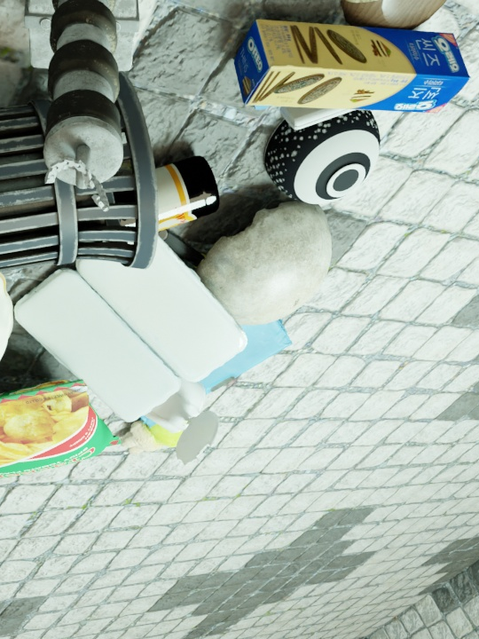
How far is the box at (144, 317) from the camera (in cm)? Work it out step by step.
Edges: (77, 259), (184, 387)
Real size ≈ 18.4 cm
Size in the image = √((184 - 77)² + (387 - 259)²) = 167 px
Focal length ≈ 810 px
Distance = focal length · real size / size in the image = 810 · 18.4 / 167 = 89.2 cm
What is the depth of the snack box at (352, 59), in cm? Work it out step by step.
Edges: (234, 58), (469, 76)
Real size ≈ 21.3 cm
Size in the image = √((469 - 234)² + (76 - 58)²) = 236 px
Distance = focal length · real size / size in the image = 810 · 21.3 / 236 = 73.1 cm
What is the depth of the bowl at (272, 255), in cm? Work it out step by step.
Edges: (211, 293), (324, 212)
Real size ≈ 15.8 cm
Size in the image = √((324 - 211)² + (293 - 212)²) = 139 px
Distance = focal length · real size / size in the image = 810 · 15.8 / 139 = 92.1 cm
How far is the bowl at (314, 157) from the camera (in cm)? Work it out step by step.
Edges: (264, 155), (378, 155)
Real size ≈ 11.8 cm
Size in the image = 378 - 264 = 114 px
Distance = focal length · real size / size in the image = 810 · 11.8 / 114 = 83.8 cm
